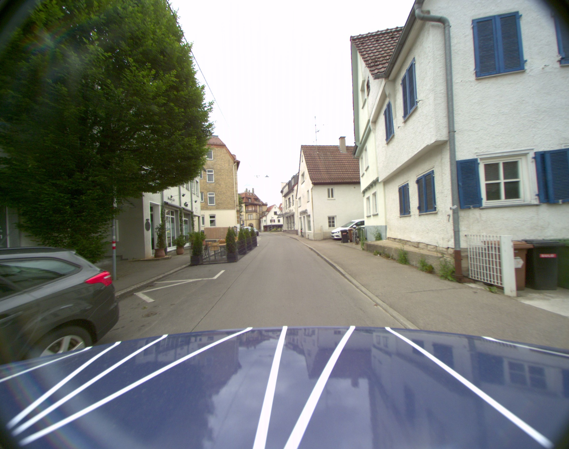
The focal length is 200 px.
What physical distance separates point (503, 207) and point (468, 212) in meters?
0.77

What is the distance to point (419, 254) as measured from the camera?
602 cm

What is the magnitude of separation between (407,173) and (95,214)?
31.6 ft

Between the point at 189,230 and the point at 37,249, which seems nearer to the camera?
the point at 37,249

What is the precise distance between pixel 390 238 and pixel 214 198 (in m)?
29.0

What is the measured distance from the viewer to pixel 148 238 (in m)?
9.90

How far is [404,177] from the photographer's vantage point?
6859 mm

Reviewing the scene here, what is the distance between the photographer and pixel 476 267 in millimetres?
4175

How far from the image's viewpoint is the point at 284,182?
42661 millimetres

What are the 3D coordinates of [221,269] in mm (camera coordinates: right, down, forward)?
(-2574, 1733, 8024)

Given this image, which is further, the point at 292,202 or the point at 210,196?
the point at 292,202

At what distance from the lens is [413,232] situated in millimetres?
6426

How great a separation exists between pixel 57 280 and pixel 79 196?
13.9 ft

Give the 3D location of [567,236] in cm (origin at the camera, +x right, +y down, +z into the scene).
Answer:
(552, 19, 392)

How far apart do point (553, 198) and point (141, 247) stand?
13296 mm

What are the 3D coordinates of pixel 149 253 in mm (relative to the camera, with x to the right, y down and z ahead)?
(-6727, 1321, 9866)

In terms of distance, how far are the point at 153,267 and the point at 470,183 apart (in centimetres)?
1066

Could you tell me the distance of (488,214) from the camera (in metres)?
4.30

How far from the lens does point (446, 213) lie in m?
4.60

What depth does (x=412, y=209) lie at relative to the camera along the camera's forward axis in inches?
252

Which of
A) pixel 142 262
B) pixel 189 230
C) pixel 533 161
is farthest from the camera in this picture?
pixel 189 230

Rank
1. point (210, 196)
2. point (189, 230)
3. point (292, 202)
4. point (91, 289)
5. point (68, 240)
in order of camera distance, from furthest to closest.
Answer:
point (292, 202)
point (210, 196)
point (189, 230)
point (68, 240)
point (91, 289)

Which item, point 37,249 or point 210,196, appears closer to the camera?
point 37,249
